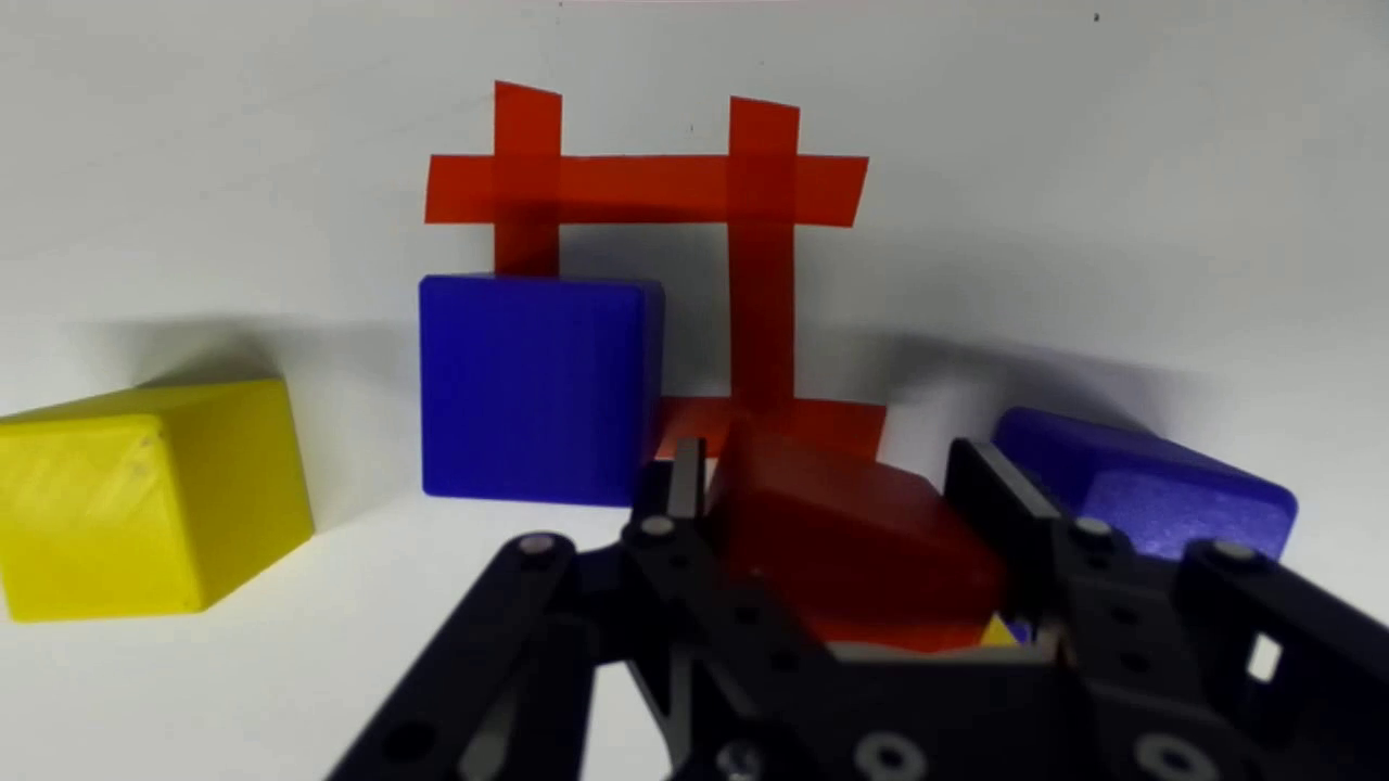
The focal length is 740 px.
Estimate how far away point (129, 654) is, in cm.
23.6
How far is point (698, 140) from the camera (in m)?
0.20
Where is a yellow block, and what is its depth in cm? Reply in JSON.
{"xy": [152, 473], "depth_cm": 17.0}
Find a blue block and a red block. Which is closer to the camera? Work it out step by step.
Blue block: at (537, 345), depth ≈ 15.9 cm
Red block: at (837, 524), depth ≈ 13.3 cm
Depths: 13.3 < 15.9
Closer: red block
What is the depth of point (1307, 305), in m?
0.20
